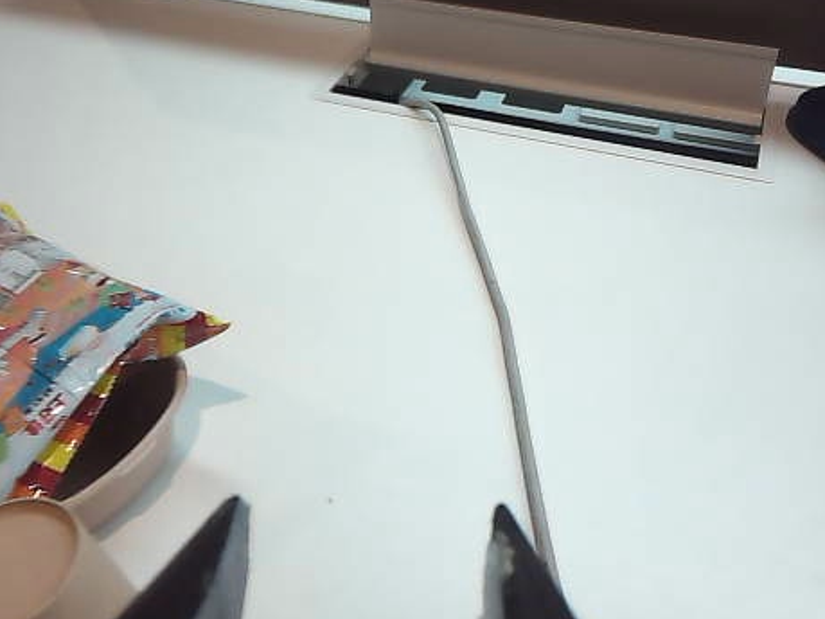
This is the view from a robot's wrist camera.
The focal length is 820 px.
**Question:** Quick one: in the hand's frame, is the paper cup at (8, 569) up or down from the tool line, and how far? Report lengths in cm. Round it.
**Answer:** Down: 18 cm.

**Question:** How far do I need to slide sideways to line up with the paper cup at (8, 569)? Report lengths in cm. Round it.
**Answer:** Left: 15 cm.

